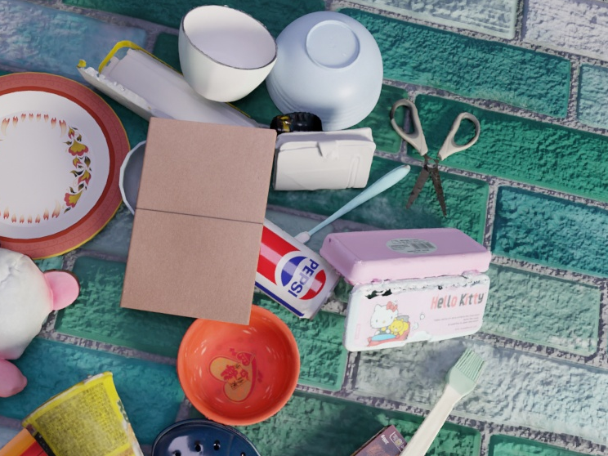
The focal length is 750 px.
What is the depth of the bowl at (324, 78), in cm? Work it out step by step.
Edge pixels: (326, 11), (326, 131)
True size ≈ 14.5 cm
Apparent size = 131 − 11 = 120 px
Distance = focal length × true size / apparent size = 750 × 14.5 / 120 = 90.6 cm
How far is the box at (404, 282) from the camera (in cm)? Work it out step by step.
Edge pixels: (320, 254), (490, 254)
True size ≈ 18.9 cm
Apparent size = 490 − 320 = 170 px
Distance = focal length × true size / apparent size = 750 × 18.9 / 170 = 83.4 cm
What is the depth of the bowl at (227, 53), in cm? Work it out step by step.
Edge pixels: (179, 53), (276, 53)
True size ≈ 11.5 cm
Apparent size = 276 − 179 = 97 px
Distance = focal length × true size / apparent size = 750 × 11.5 / 97 = 88.9 cm
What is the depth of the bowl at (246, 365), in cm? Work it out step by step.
Edge pixels: (177, 365), (300, 365)
True size ≈ 13.3 cm
Apparent size = 300 − 177 = 123 px
Distance = focal length × true size / apparent size = 750 × 13.3 / 123 = 81.1 cm
